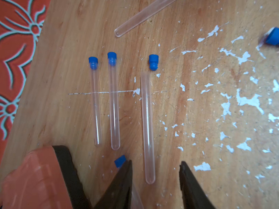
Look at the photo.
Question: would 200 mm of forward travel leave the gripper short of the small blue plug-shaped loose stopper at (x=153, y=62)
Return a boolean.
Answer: False

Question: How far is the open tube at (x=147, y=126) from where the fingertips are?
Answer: 88 mm

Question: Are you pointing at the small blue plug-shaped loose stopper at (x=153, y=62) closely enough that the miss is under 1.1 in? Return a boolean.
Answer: False

